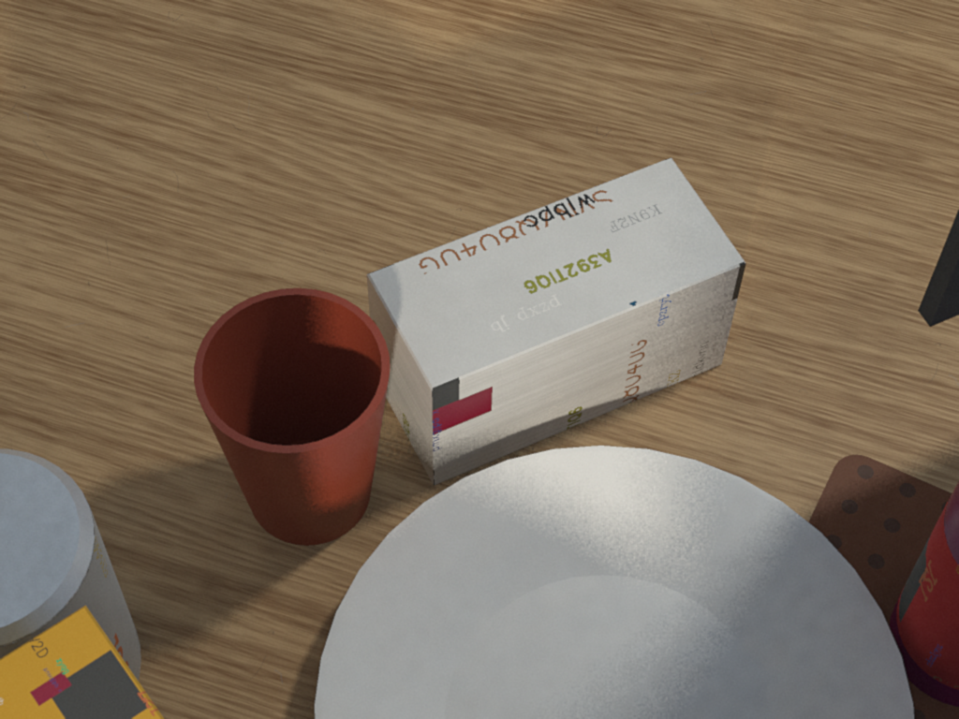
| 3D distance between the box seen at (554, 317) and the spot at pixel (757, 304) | 13.3 cm |
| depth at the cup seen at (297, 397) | 68.3 cm |
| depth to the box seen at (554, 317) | 65.4 cm |
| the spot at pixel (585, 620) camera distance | 66.3 cm |
